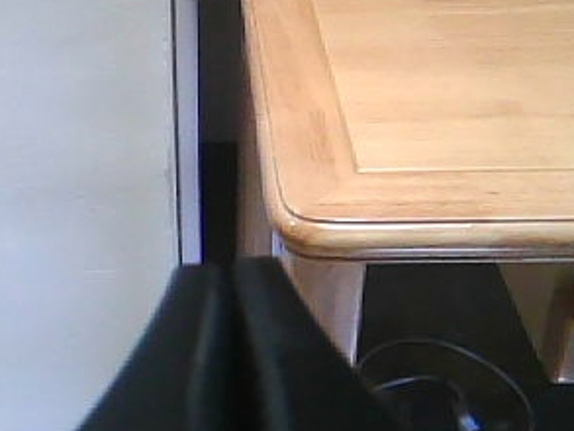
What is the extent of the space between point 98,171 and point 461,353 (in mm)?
667

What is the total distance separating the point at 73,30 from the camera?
697mm

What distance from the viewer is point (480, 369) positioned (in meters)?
1.278

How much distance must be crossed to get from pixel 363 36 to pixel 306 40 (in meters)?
0.037

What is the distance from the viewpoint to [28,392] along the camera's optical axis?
918 millimetres

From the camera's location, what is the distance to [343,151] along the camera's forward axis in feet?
1.650

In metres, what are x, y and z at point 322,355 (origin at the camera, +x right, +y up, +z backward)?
(0.003, -0.013, -0.094)

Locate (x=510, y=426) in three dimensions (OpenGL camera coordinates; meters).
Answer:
(0.291, -0.272, -1.355)

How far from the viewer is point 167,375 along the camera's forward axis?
0.090 meters

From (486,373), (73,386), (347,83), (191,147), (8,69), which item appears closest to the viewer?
(347,83)

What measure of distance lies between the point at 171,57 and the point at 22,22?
113 mm

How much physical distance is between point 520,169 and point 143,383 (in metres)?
0.429

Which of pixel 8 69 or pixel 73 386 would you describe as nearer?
pixel 8 69

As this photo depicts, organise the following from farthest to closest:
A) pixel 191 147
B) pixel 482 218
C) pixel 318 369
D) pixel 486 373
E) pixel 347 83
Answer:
pixel 486 373 > pixel 191 147 > pixel 347 83 > pixel 482 218 > pixel 318 369

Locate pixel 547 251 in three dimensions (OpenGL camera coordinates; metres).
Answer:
(0.121, -0.016, -0.469)

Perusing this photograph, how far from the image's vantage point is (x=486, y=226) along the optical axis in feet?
1.515

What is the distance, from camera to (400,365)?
4.151ft

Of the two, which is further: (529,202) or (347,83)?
(347,83)

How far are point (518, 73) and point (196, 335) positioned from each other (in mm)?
509

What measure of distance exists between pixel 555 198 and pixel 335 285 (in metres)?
0.114

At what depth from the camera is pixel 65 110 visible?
73.8 centimetres

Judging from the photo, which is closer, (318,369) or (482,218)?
(318,369)

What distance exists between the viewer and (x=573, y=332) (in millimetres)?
514
